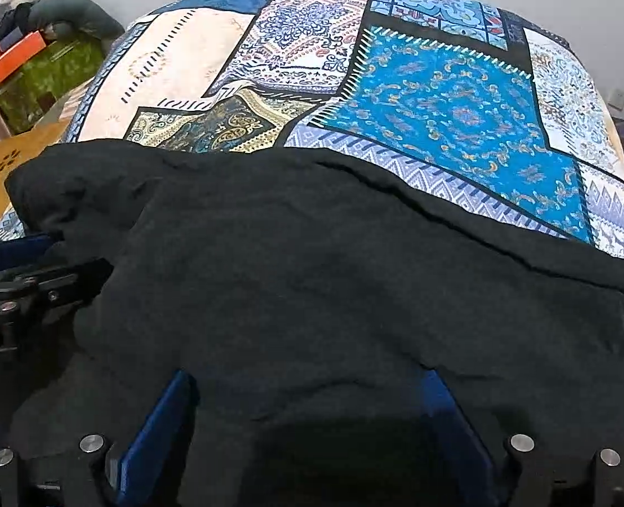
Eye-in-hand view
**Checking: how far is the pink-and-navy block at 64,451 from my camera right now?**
Not visible

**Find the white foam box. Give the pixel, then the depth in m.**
Can't see any white foam box

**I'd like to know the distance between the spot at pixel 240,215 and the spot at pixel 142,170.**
~0.064 m

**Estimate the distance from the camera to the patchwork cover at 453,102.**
~0.318 m

